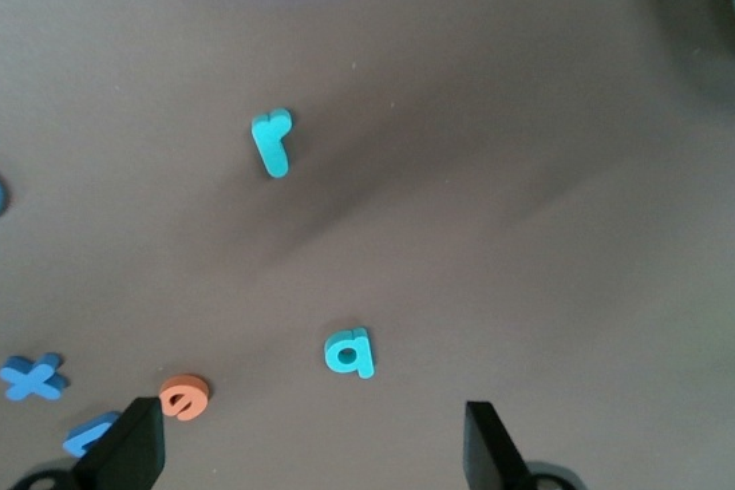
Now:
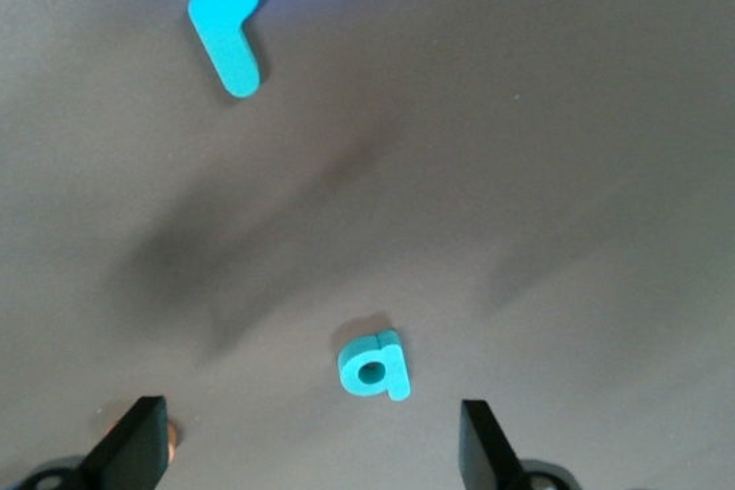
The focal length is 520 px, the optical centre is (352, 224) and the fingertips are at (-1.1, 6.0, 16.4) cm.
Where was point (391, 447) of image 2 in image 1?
[359, 415]
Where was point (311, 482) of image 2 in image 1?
[299, 437]
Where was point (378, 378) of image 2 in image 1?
[351, 360]
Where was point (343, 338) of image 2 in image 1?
[329, 330]
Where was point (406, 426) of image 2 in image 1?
[370, 398]
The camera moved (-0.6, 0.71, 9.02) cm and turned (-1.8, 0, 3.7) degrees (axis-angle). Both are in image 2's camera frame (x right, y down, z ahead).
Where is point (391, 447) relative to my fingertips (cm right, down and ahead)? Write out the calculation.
Same point in image 1: (359, 415)
Lens distortion: small
Corrected for the turn = (359, 415) rotated by (1.8, 0, -3.7) degrees = (371, 396)
Shift in y = 396 - 447 = -51 px
Pixels from centre = 396 - 224 = 172 px
Depth = (focal length * move down - pixels from centre * move ahead) / shift = (520 * 0.71 - 172 * 9.02) / (-51) = (369.2 - 1551.44) / (-51) = -1182.24 / (-51) = 23.2 cm
Right of the camera = (x - centre x) * depth / focal length = (391 - 352) * 23.2 / 520 = 1.7 cm
Down from the camera = (y - centre y) * depth / focal length = (447 - 224) * 23.2 / 520 = 9.9 cm
From the fingertips = (right, down, depth) - fingertips = (1.7, 9.9, 23.2) - (-1.1, 6.0, 16.4) = (2.8, 3.9, 6.8) cm
Is that point where the fingertips would close? no
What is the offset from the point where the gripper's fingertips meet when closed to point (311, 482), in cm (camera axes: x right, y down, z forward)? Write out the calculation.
Same point in image 1: (299, 437)
Lens distortion: small
Corrected for the turn = (299, 437) rotated by (1.8, 0, -3.7) degrees = (313, 421)
Shift in y = 421 - 482 = -61 px
Pixels from centre = 421 - 224 = 197 px
Depth = (focal length * move down - pixels from centre * move ahead) / shift = (520 * 0.71 - 197 * 9.02) / (-61) = (369.2 - 1776.94) / (-61) = -1407.74 / (-61) = 23.1 cm
Right of the camera ≈ -1.9 cm
Down from the camera ≈ 11.6 cm
From the fingertips = (right, down, depth) - fingertips = (-1.9, 11.6, 23.1) - (-1.1, 6.0, 16.4) = (-0.8, 5.6, 6.7) cm
Is that point where the fingertips would close? no
